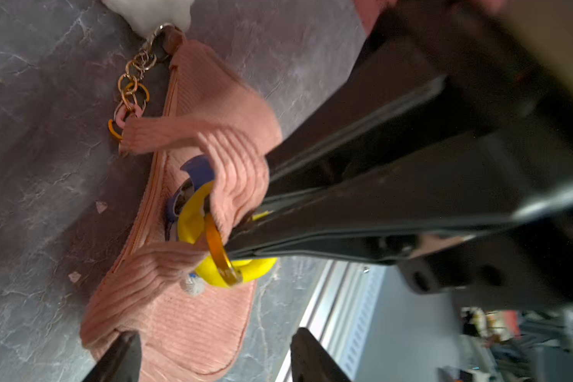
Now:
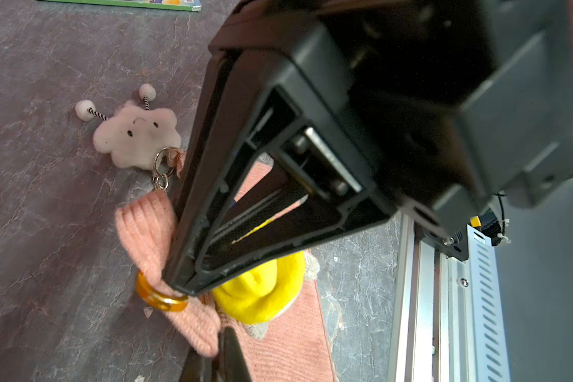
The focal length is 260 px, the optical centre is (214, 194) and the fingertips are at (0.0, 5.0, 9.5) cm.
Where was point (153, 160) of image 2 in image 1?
[151, 30]
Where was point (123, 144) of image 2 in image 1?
out of view
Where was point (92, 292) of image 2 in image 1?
[33, 159]
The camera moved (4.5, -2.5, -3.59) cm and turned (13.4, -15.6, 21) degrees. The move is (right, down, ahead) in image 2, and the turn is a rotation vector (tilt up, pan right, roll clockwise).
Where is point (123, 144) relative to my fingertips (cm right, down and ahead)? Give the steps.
In image 1: out of view, so can't triangulate
Estimated depth ≈ 28.8 cm
Right of the camera ≈ -10.0 cm
Down from the camera ≈ -5.1 cm
Offset = (right, down, depth) − fingertips = (-10.0, -5.1, 28.8) − (0.0, 5.0, 9.5) = (-10.0, -10.1, 19.3) cm
Between the fingers? no
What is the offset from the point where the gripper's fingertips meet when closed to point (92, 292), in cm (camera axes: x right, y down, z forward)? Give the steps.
In image 1: (33, 159)
Lens distortion: small
Corrected for the turn = (33, 159) rotated by (-13.4, 15.6, -21) degrees = (130, 268)
Disparity in x = 130 − 92 = 38 px
Pixels from centre = 130 − 214 = -84 px
Depth = (focal length × move right − pixels from centre × move ahead) ÷ disparity = (260 × 4.5 − (-84) × (-3.59)) ÷ 38 = (1170 − 301.56) ÷ 38 = 868.44 ÷ 38 = 22.9 cm
Right of the camera ≈ -10.7 cm
Down from the camera ≈ 8.1 cm
Offset = (right, down, depth) − fingertips = (-10.7, 8.1, 22.9) − (0.0, 5.0, 9.5) = (-10.7, 3.1, 13.4) cm
Between the fingers? no
